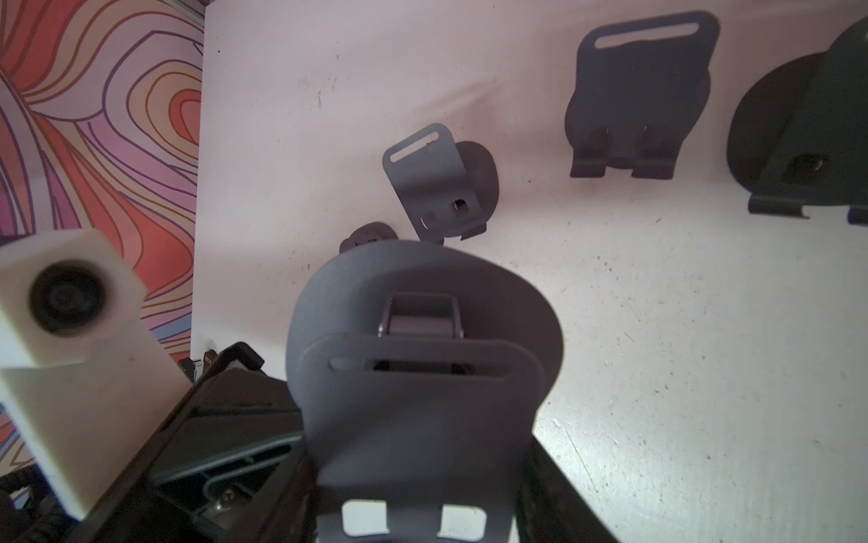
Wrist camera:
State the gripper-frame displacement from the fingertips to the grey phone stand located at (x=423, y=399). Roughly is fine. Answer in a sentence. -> Shift 0 in right, 1 in up and 0 in back.
